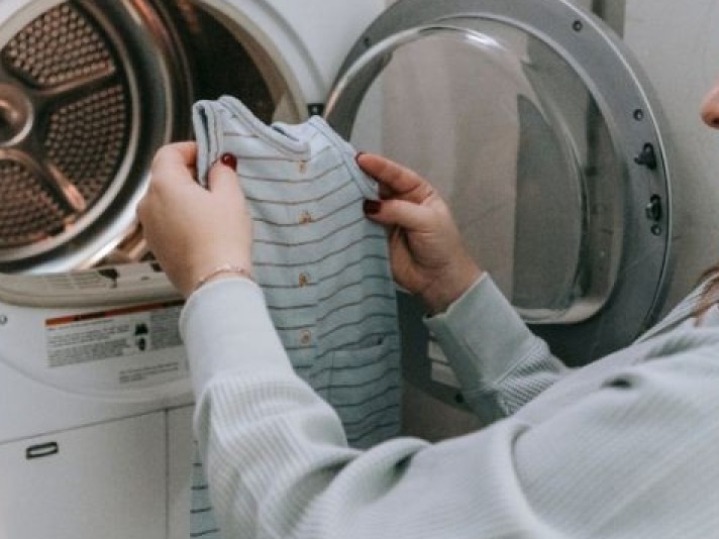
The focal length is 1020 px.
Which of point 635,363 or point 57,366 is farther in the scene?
point 57,366

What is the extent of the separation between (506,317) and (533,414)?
13.4 inches

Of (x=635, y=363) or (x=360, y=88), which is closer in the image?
(x=635, y=363)

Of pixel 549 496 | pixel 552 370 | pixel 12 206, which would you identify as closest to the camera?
pixel 549 496

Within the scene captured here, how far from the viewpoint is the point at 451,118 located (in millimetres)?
1146

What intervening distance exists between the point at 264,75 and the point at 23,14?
30 centimetres

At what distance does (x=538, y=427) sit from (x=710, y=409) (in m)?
0.12

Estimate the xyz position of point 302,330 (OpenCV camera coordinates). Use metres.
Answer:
(-0.06, 0.06, 1.01)

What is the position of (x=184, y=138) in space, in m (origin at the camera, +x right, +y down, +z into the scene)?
(-0.23, -0.17, 1.36)

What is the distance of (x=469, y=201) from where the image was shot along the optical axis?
46.2 inches

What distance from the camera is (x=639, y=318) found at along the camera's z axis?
3.39 feet

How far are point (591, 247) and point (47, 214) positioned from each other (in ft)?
2.18

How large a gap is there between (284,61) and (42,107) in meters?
0.31

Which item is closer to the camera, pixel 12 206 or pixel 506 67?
pixel 506 67

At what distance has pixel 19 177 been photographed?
1.26 meters

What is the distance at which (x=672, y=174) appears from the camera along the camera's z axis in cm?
100

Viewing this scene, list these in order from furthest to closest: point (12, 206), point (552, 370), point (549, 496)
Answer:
point (12, 206), point (552, 370), point (549, 496)

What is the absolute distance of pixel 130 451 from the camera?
1.14m

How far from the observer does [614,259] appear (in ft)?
3.48

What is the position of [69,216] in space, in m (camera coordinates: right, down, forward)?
(-0.36, -0.07, 1.30)

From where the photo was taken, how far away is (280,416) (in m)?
0.68

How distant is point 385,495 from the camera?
64 cm

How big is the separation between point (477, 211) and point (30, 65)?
552 mm
